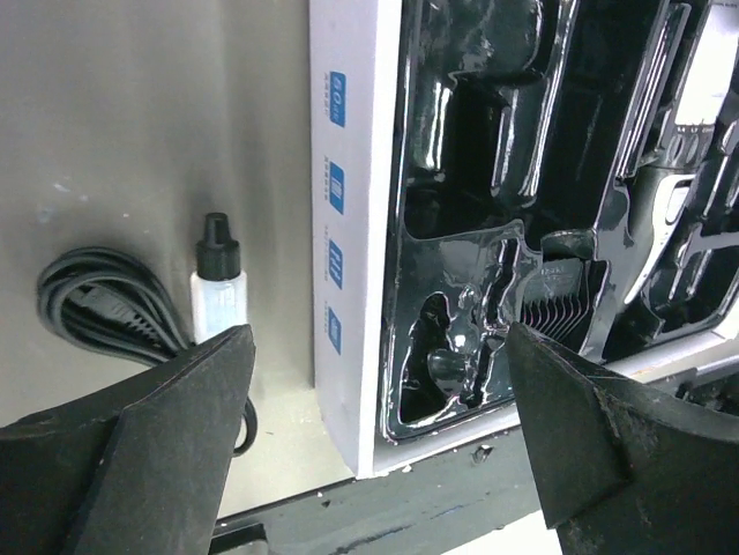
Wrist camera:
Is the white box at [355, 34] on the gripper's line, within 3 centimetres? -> No
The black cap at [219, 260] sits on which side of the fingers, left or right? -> Left
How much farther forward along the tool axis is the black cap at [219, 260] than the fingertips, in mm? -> 30 millimetres
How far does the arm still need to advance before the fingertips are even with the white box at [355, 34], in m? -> 0.052 metres
